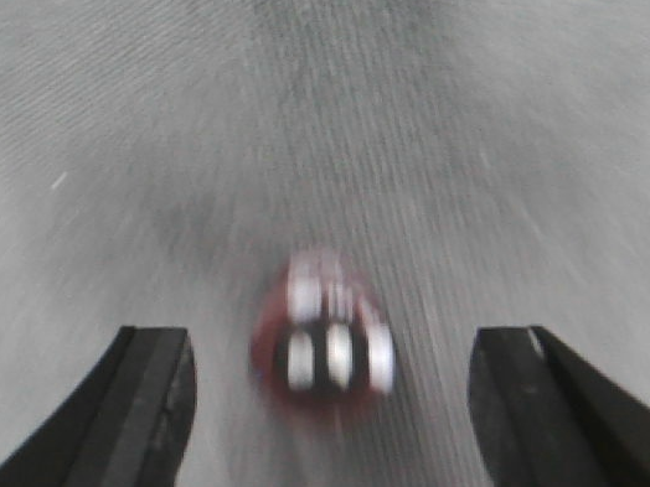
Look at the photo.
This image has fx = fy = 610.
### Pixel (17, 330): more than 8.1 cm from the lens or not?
Yes.

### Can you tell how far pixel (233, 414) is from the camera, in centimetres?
18.1 cm.

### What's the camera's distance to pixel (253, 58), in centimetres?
15.9 cm.

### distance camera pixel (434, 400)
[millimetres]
177 mm.

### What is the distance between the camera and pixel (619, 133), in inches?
6.4 in.

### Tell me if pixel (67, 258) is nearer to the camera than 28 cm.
Yes.

